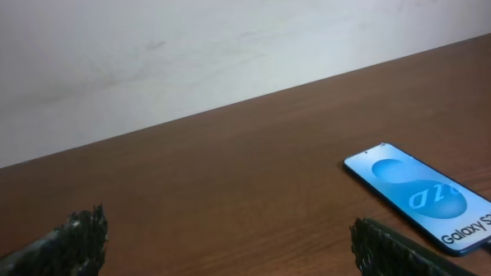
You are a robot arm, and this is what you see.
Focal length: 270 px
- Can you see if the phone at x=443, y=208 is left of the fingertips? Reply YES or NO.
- NO
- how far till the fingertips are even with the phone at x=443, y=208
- 13.7cm
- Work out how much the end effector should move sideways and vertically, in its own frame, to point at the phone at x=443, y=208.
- right: 21.1cm and down: 11.0cm
